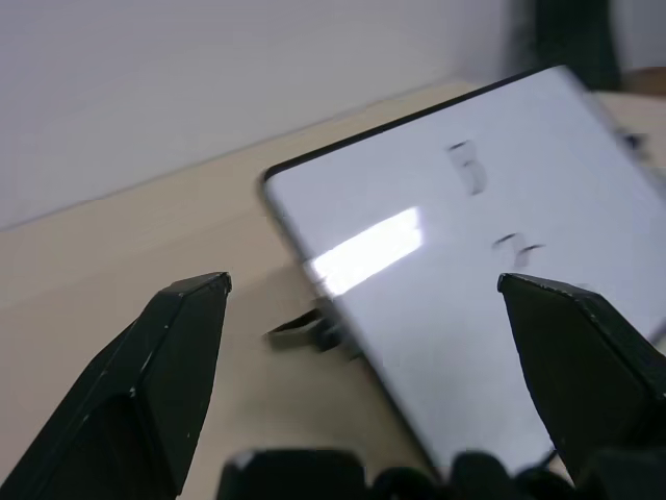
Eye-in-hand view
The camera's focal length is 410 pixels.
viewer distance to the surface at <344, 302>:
194 mm
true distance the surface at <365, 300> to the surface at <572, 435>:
126 mm
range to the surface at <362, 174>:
224 mm
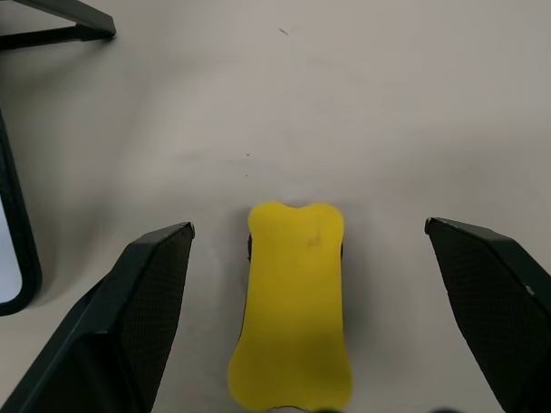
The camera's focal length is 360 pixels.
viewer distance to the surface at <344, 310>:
125 mm
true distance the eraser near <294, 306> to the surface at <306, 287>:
7 mm
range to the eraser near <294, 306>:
109 mm
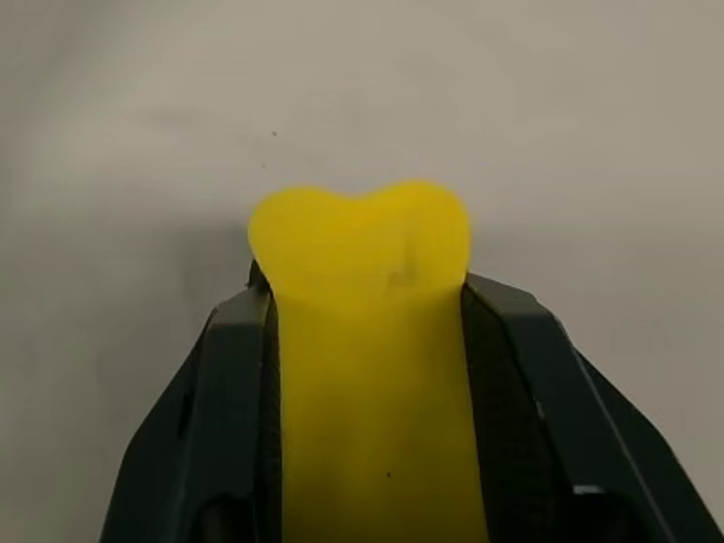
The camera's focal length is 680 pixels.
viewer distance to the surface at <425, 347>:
94 mm
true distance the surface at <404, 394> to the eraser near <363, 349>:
8 mm
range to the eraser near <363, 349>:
93 mm
